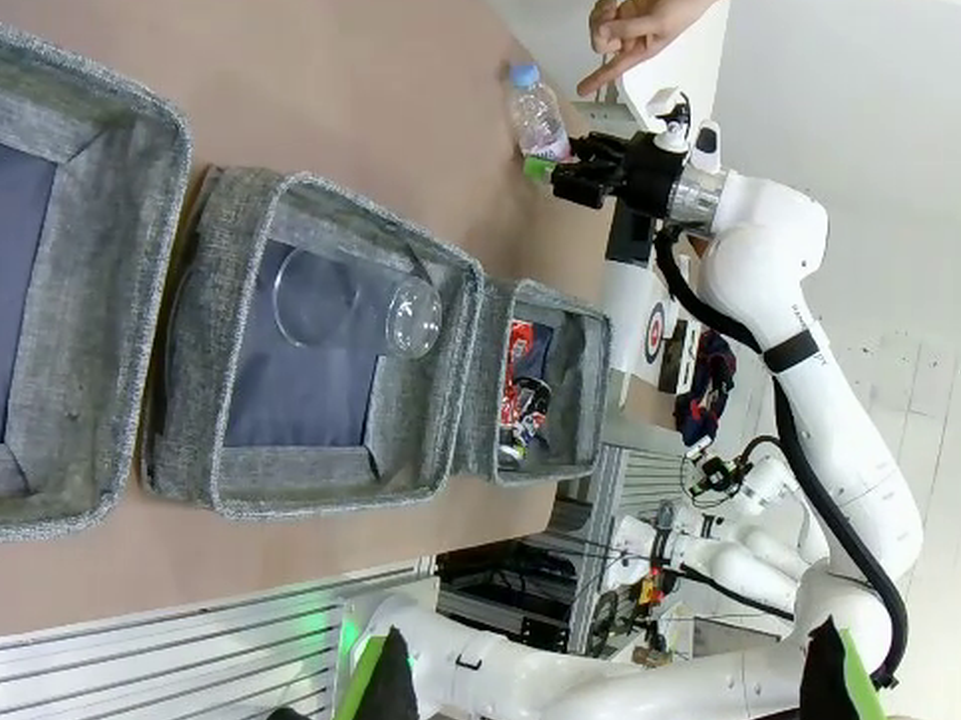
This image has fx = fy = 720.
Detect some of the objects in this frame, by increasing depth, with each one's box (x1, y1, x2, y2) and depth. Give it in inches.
1. clear glass cup: [273, 249, 442, 360], 23.1 in
2. gray fabric basket: [139, 169, 483, 519], 26.0 in
3. clear plastic bottle: [509, 64, 571, 161], 29.2 in
4. gray fabric basket: [456, 280, 611, 485], 37.8 in

